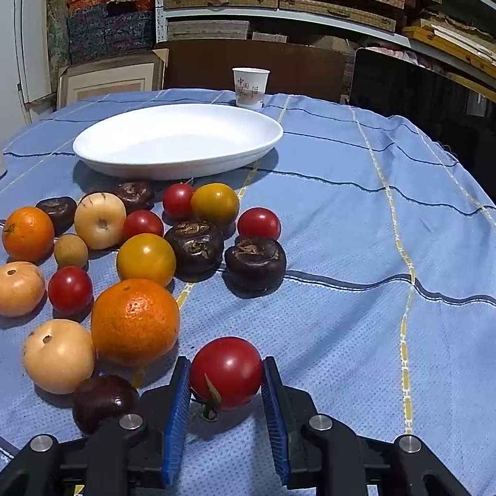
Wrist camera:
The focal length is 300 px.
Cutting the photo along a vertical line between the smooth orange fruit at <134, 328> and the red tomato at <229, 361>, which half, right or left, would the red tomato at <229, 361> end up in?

right

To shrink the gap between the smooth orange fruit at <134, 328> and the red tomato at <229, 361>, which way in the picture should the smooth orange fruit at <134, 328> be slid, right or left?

right

